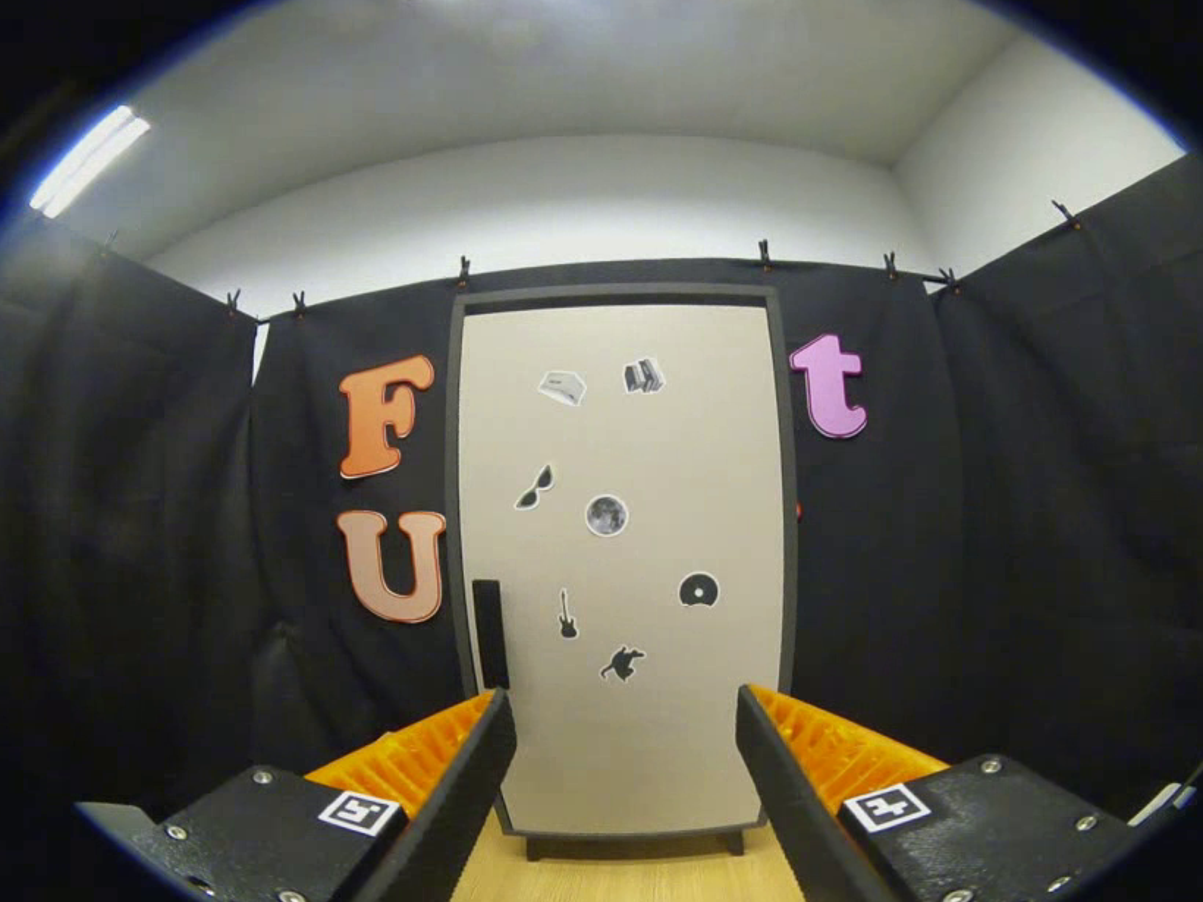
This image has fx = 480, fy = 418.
> Give your best guess for how wide the shoe cabinet door at (625, 565) is.
roughly 35.0 cm
